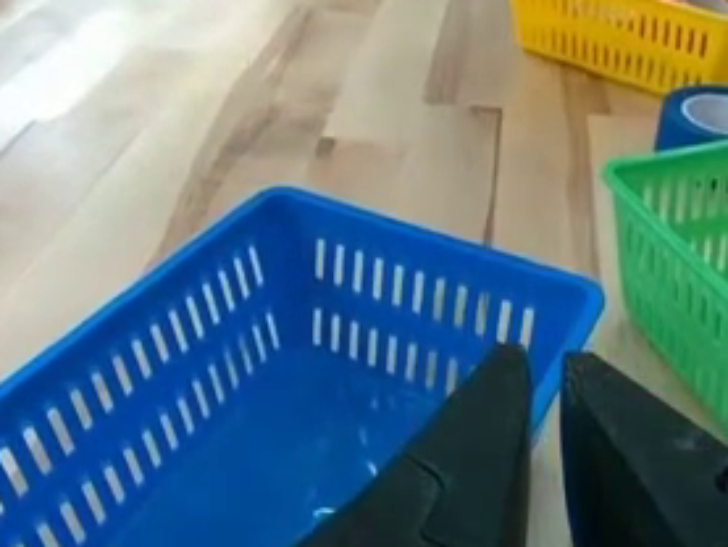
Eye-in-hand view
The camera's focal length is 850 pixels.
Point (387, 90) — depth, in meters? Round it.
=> 0.48 meters
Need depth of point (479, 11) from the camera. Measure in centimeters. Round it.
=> 59 centimeters
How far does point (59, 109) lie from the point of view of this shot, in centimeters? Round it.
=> 47 centimeters
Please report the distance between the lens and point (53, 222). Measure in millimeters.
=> 381 millimeters
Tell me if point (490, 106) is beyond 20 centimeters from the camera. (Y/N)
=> Y
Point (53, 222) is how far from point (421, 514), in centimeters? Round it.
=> 35 centimeters
